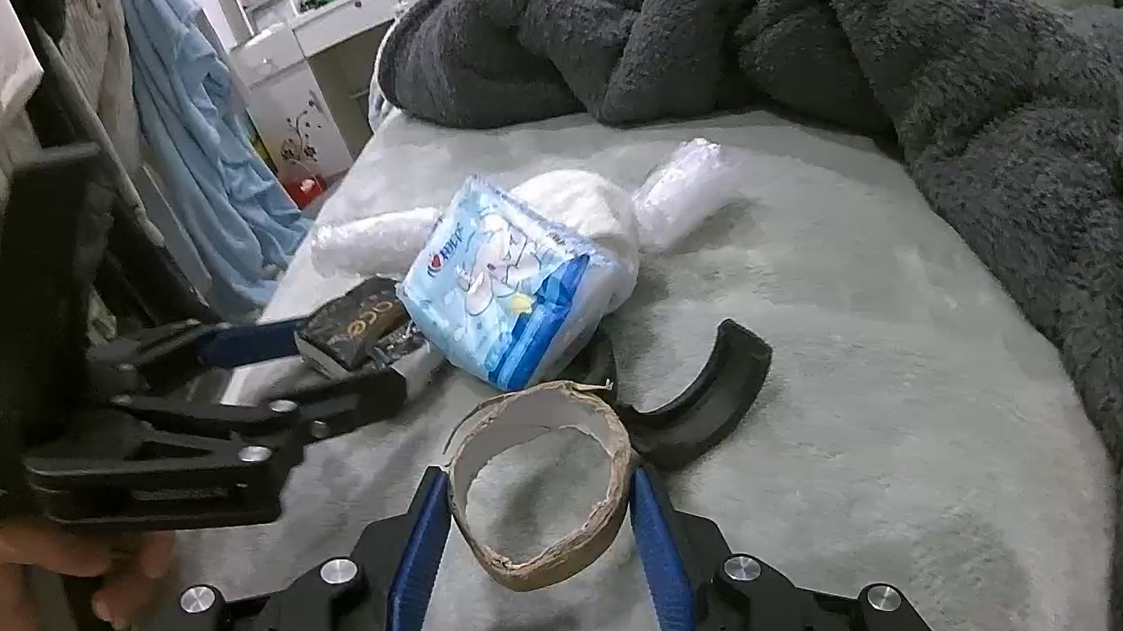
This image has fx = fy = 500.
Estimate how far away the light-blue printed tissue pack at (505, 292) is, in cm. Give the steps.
Actual size ≈ 5.8 cm
Edge pixels: (460, 366), (550, 220)
Apparent size = √((550 − 460)² + (366 − 220)²) = 172 px
Distance = focal length × actual size / apparent size = 500 × 5.8 / 172 = 16.9 cm
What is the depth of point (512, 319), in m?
0.156
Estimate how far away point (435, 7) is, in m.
0.405
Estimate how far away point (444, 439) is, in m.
0.168
